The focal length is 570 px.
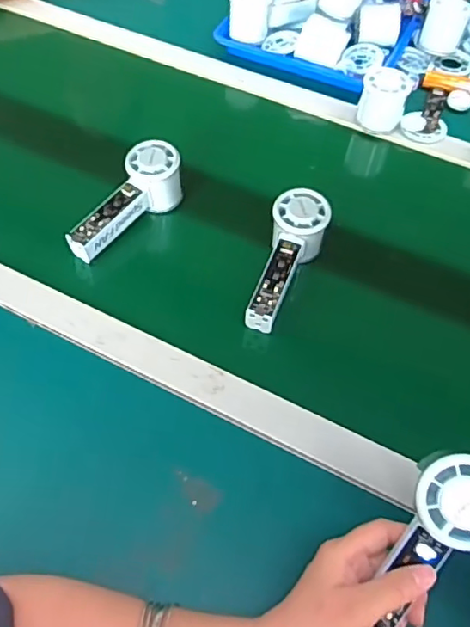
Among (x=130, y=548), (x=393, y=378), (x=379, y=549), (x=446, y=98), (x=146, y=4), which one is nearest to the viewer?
(x=379, y=549)

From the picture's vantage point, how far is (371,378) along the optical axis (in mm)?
1090

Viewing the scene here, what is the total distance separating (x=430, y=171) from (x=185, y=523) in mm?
566

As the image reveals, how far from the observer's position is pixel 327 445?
1.631ft

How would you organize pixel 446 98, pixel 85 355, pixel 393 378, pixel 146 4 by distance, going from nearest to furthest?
1. pixel 85 355
2. pixel 446 98
3. pixel 146 4
4. pixel 393 378

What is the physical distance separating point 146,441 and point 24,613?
17.5 centimetres

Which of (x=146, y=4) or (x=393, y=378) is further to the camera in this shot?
(x=393, y=378)

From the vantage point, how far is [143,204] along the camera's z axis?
0.618 metres

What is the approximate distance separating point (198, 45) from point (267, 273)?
1.561 feet

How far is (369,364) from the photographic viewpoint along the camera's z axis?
42.56 inches

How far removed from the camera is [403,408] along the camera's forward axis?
3.486ft

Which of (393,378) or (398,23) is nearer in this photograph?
(398,23)

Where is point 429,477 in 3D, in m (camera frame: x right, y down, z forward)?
(0.124, 0.106, 0.364)

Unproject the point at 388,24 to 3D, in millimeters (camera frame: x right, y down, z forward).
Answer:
(211, -397, 807)

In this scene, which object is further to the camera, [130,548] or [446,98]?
[446,98]

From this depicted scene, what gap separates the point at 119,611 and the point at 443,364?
2.552 ft

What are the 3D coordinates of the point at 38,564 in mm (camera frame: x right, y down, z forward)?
(-158, 202, 443)

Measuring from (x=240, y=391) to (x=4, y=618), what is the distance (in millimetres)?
261

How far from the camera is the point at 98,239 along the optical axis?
23.31 inches

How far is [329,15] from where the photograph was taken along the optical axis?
802mm

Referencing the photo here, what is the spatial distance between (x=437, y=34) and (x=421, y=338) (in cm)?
47.9

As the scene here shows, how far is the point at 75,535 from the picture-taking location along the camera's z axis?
455 millimetres

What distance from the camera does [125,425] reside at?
500 mm
